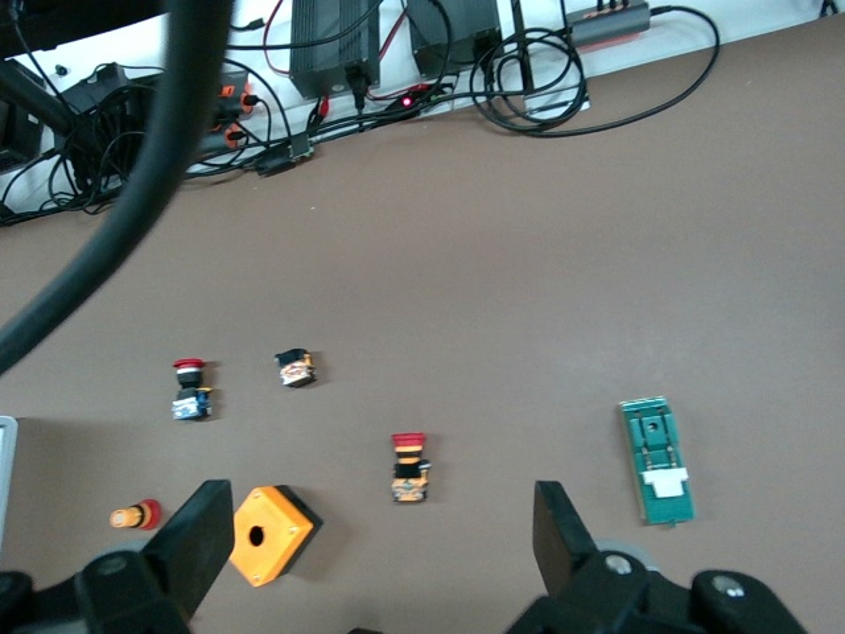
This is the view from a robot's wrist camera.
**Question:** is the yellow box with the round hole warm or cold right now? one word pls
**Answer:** Unknown

**Question:** How long is the load switch at pixel [655, 462] at its longest point (mm)?
**Answer:** 121 mm

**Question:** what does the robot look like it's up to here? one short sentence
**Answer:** It looks like it's set up to pick up or sort small electrical parts laid out below it.

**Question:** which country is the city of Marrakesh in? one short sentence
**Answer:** Marrakesh is in Morocco.

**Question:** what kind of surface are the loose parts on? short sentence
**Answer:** They're lying on a plain brownish-grey flat surface.

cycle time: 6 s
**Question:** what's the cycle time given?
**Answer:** 6 s

